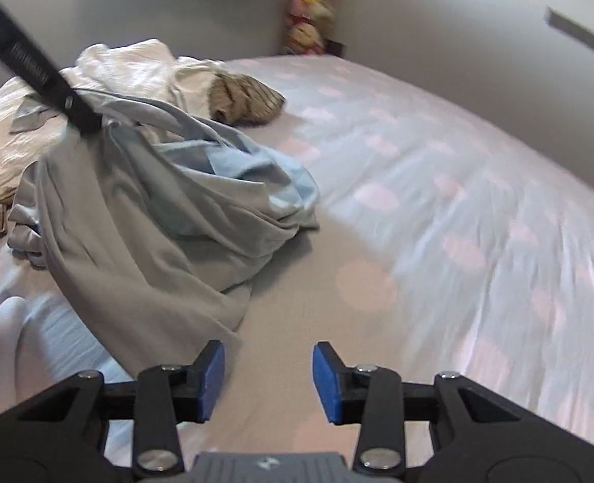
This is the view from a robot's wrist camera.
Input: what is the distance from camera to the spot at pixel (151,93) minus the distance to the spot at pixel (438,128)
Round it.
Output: -36 cm
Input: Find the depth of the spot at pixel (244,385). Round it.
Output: 28 cm
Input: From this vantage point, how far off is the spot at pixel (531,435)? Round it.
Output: 6 cm
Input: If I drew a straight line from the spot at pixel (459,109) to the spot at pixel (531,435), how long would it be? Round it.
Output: 127 cm
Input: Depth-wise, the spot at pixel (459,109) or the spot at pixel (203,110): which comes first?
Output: the spot at pixel (203,110)
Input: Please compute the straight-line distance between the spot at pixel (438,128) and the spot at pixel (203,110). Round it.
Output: 59 cm
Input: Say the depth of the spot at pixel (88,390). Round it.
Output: 7 cm
